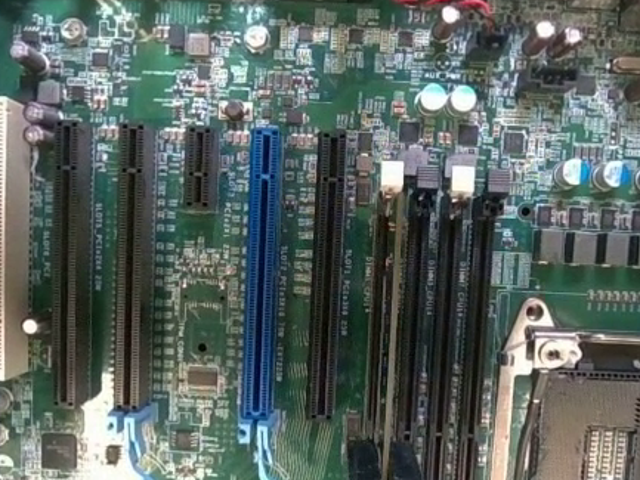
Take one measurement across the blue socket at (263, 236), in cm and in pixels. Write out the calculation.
True size ≈ 9.0 cm
Edges: (256, 423), (268, 126)
Apparent size = √((268 − 256)² + (423 − 126)²) = 297 px
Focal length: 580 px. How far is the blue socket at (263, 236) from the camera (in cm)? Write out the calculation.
Depth = focal length × true size ÷ apparent size = 580 × 9.0 ÷ 297 = 17.6 cm
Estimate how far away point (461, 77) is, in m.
0.181
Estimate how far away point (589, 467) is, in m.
0.190
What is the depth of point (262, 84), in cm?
18.2
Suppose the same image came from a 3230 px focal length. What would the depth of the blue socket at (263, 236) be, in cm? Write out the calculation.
Depth = focal length × true size ÷ apparent size = 3230 × 9.0 ÷ 297 = 97.9 cm
